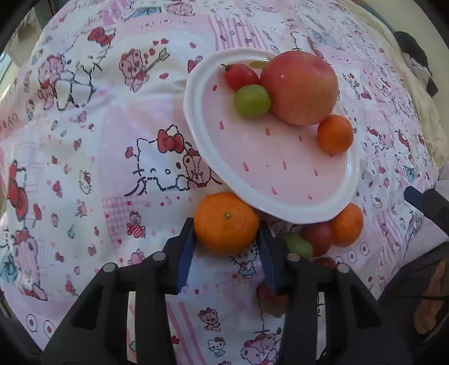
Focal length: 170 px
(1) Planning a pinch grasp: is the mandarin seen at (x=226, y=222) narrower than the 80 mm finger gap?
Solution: Yep.
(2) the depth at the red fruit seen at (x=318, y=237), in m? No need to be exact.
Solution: Approx. 0.12 m.
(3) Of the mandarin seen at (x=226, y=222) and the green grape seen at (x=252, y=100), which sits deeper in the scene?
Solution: The green grape.
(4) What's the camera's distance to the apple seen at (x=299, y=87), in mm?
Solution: Approx. 119 mm.
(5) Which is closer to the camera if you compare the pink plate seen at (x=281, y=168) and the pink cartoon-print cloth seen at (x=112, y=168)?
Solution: The pink cartoon-print cloth.
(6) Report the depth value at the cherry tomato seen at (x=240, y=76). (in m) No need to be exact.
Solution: Approx. 0.14 m.
